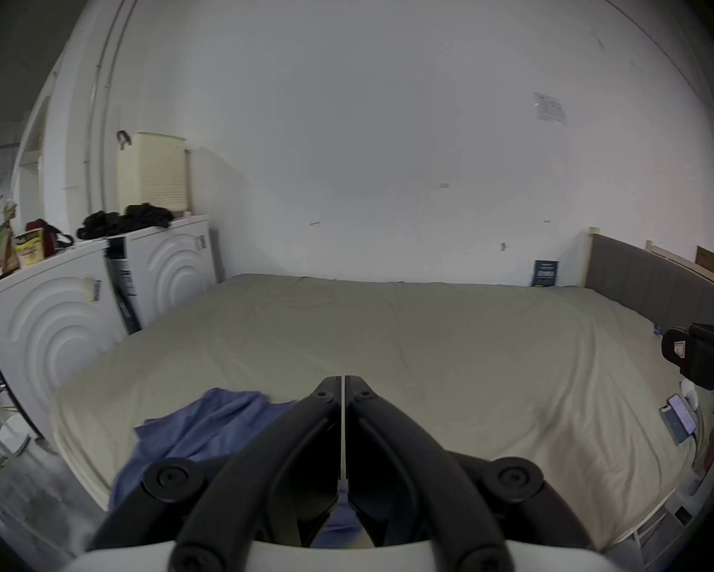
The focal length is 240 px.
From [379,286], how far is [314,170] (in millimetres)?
653

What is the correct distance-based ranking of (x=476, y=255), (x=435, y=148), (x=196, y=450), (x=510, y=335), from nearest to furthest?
(x=196, y=450) → (x=510, y=335) → (x=435, y=148) → (x=476, y=255)

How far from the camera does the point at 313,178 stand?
1.114 meters

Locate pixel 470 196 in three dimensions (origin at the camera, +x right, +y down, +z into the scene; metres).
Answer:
(0.559, -0.426, 1.053)

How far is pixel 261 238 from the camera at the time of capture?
126.0 centimetres

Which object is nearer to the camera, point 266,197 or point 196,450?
point 196,450

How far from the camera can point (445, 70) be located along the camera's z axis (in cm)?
83.4

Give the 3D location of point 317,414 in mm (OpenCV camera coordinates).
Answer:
(-13, 46, 78)

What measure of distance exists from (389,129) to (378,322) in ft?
2.910

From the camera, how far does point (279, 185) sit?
1146mm

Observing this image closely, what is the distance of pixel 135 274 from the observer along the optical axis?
2.214 feet

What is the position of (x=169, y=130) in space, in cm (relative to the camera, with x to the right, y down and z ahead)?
(-124.5, -103.1, 106.3)

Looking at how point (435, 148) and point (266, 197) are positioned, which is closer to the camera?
point (435, 148)

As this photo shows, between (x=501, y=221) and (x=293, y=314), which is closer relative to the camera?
(x=293, y=314)

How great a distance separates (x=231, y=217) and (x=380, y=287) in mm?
936

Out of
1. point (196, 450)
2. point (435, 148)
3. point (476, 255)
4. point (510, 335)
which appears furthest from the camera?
point (476, 255)

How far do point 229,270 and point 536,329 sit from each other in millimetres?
1573

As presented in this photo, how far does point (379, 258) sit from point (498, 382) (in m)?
0.845

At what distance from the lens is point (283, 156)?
42.79 inches

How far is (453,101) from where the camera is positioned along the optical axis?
2.936 ft

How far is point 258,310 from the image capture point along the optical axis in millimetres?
822

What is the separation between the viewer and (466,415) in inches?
16.23

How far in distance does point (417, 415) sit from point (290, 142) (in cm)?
125.0
